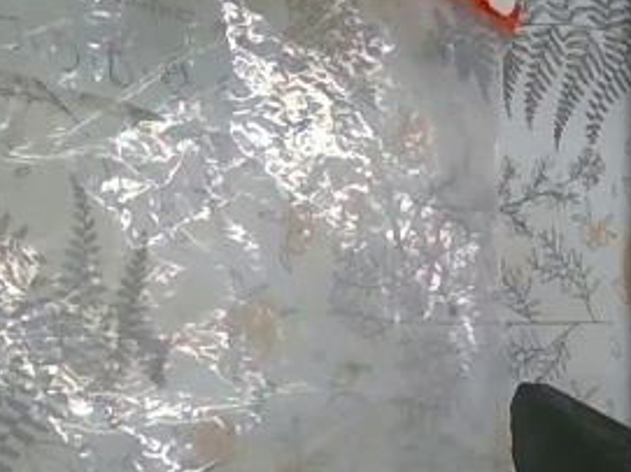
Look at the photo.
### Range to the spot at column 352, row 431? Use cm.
About 32.6 cm.

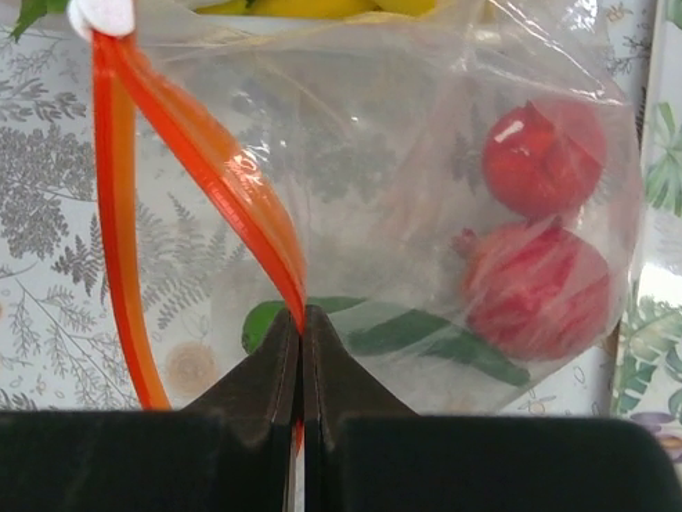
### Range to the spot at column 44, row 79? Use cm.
About 41.6 cm.

